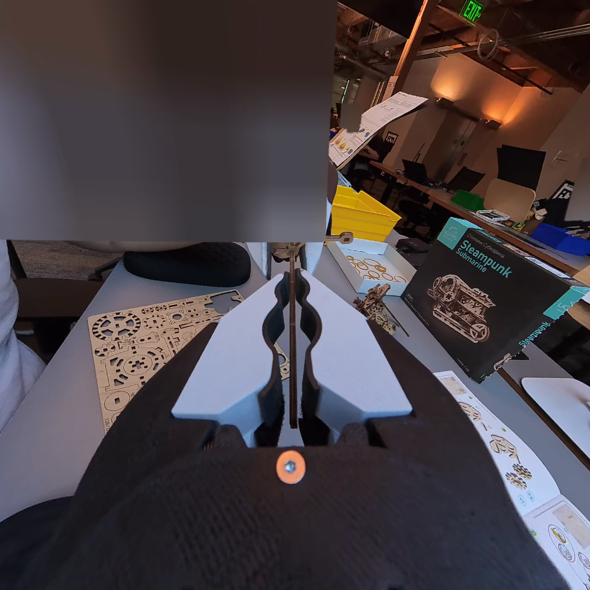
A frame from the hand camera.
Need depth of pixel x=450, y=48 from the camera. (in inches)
It's about 183 in away.
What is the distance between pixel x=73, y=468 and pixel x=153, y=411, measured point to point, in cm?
Around 19 cm.
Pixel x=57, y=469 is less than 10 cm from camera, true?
No.
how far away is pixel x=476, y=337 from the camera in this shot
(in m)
0.36 m, roughly.
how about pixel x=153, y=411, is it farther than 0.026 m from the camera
Yes.
